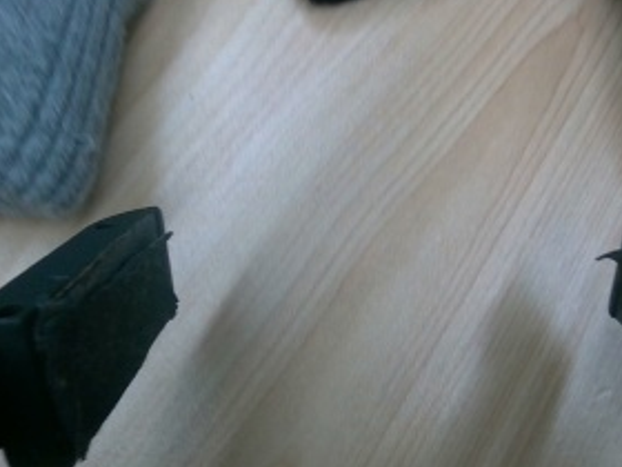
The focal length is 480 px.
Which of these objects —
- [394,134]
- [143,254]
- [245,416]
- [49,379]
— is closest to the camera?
[49,379]

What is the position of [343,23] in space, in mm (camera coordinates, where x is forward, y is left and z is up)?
(139, -10, 60)

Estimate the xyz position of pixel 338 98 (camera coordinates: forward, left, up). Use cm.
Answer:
(13.1, -0.8, 3.6)

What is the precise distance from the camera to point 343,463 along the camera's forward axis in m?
0.102

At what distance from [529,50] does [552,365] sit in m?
0.088

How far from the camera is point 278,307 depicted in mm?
113

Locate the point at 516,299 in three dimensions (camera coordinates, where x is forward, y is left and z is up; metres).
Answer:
(0.111, -0.049, -0.016)

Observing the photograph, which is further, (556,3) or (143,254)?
(556,3)

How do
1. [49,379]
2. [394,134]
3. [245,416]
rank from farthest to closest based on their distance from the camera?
[394,134]
[245,416]
[49,379]

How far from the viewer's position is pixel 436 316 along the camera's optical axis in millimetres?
111

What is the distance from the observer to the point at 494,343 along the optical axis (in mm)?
108

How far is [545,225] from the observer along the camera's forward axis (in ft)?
0.381

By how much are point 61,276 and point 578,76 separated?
135 mm

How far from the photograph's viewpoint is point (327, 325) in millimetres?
111

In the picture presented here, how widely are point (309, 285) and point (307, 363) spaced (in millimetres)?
18

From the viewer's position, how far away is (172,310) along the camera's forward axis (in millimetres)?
91

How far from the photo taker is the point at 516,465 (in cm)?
9.9

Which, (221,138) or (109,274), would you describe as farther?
(221,138)

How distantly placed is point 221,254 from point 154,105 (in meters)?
0.046

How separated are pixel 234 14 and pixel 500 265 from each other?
4.02 inches

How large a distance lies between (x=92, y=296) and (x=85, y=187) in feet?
0.149

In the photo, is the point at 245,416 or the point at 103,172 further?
the point at 103,172

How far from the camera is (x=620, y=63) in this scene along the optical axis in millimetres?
130
